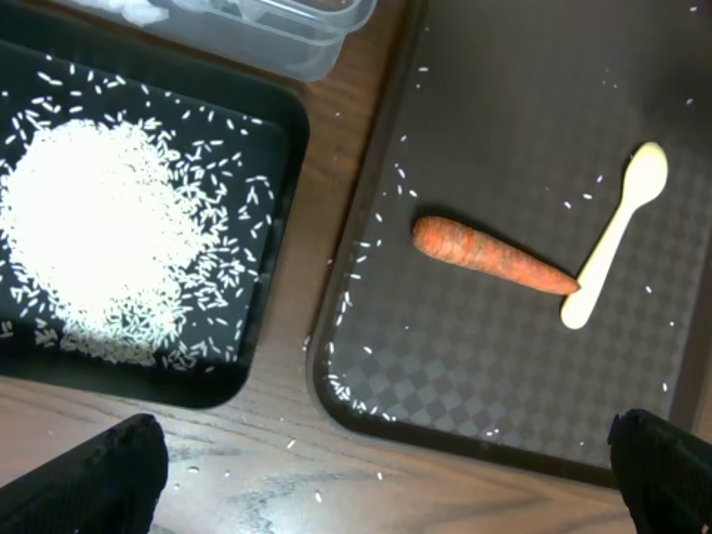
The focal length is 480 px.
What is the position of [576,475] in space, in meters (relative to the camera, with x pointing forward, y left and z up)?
(0.342, -0.162, -0.153)

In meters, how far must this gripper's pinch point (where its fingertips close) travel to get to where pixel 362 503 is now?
0.257

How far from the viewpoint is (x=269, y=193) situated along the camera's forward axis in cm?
31.3

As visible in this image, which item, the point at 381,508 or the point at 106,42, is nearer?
the point at 106,42

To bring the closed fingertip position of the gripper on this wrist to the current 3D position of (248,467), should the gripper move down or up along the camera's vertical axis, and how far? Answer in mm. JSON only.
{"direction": "down", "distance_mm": 94}

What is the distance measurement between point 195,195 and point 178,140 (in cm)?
3.5

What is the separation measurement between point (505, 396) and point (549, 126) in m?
0.199

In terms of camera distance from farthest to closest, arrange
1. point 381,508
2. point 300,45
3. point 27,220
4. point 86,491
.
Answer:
point 381,508 → point 27,220 → point 300,45 → point 86,491

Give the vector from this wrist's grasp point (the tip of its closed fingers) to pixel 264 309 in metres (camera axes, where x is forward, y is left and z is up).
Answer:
(0.216, 0.062, 0.007)

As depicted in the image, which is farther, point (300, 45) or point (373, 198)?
point (373, 198)

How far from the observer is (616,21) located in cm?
35.8

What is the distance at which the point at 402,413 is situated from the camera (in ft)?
1.063

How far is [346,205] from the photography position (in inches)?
12.69

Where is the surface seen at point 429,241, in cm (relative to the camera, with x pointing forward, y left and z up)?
(30.6, -4.7, 1.7)

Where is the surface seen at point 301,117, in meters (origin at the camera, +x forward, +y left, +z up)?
(0.297, 0.033, 0.091)

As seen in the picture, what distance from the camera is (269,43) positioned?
0.908 ft

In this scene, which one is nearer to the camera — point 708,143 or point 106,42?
point 106,42

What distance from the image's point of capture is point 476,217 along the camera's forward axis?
335 millimetres

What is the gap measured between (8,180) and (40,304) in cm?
7.4

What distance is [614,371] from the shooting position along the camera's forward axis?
35.1cm

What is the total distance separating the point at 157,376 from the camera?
0.299m

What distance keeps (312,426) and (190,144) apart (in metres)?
0.195

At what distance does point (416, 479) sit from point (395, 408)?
0.053 m

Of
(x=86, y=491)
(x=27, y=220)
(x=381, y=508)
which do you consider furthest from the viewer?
(x=381, y=508)

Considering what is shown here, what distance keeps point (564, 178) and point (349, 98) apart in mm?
167

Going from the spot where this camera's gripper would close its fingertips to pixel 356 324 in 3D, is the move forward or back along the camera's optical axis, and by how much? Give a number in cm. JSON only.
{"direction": "forward", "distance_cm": 22.5}

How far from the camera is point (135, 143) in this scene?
300 mm
